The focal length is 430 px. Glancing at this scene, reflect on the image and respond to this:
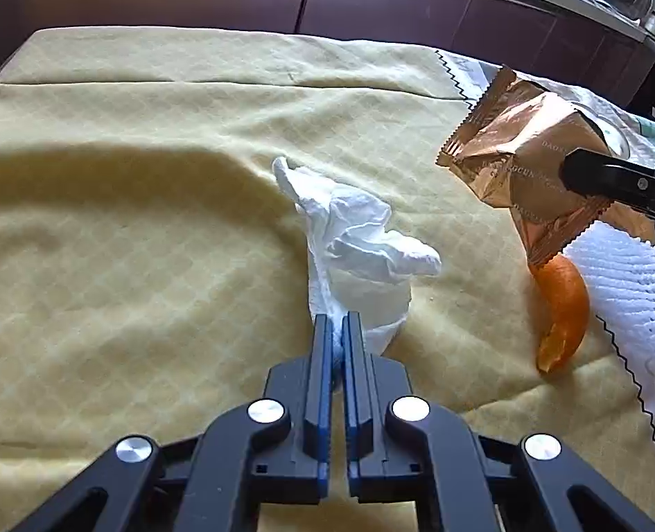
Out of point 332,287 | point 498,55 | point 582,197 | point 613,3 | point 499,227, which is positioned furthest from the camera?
point 613,3

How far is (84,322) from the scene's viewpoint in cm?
14.4

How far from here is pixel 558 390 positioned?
0.181 m

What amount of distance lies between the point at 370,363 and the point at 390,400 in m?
0.014

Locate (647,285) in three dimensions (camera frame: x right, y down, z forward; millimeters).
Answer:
(212, 20, 226)

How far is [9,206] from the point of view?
15.8cm

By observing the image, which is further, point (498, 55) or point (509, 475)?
point (498, 55)

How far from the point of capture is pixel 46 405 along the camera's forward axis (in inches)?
4.75

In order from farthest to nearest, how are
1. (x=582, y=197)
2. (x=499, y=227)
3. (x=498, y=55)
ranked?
1. (x=498, y=55)
2. (x=499, y=227)
3. (x=582, y=197)

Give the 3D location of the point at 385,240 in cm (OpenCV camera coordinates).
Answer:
(2.0, -0.9, 14.6)

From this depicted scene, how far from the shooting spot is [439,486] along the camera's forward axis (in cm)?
6.4

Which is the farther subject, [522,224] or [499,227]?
[499,227]

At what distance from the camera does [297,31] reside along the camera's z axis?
55.4cm

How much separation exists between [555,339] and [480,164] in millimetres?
95

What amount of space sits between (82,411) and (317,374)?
3.61 inches

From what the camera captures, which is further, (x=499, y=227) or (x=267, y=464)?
(x=499, y=227)

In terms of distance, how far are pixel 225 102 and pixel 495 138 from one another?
0.161 meters

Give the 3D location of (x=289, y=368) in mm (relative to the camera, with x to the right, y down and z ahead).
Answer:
(-9, 25, 101)

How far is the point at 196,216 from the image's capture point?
0.188m

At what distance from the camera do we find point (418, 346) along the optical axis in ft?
0.575

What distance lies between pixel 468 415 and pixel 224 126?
0.636 ft

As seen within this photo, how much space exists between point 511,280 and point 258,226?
0.451 ft

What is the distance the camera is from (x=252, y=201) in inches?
7.69
